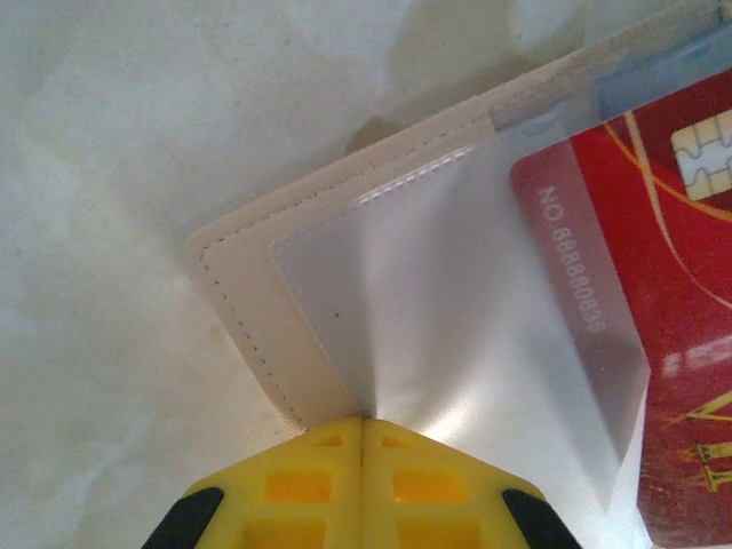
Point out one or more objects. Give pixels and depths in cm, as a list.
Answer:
- credit card (675, 297): 9.1 cm
- card holder (246, 286): 8.6 cm

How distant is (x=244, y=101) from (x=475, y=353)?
0.216 feet

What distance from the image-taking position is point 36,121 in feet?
0.245

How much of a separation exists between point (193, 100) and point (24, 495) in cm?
8.8

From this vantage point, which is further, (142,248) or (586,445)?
(586,445)

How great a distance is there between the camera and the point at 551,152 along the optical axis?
82 millimetres

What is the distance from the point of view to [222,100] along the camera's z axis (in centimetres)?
7.7

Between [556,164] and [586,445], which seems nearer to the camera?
[556,164]

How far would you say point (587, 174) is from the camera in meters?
0.084

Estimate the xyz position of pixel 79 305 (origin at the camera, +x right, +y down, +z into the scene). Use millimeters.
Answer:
(-52, 5, 83)

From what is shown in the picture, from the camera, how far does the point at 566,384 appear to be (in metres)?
0.098

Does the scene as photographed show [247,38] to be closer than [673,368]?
Yes

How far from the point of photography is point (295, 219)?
83 millimetres

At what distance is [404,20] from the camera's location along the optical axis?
7.6 cm

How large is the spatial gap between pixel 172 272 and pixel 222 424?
0.109ft

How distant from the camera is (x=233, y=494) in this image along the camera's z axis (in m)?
0.063

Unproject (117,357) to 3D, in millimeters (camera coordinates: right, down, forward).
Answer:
(-47, 15, 87)
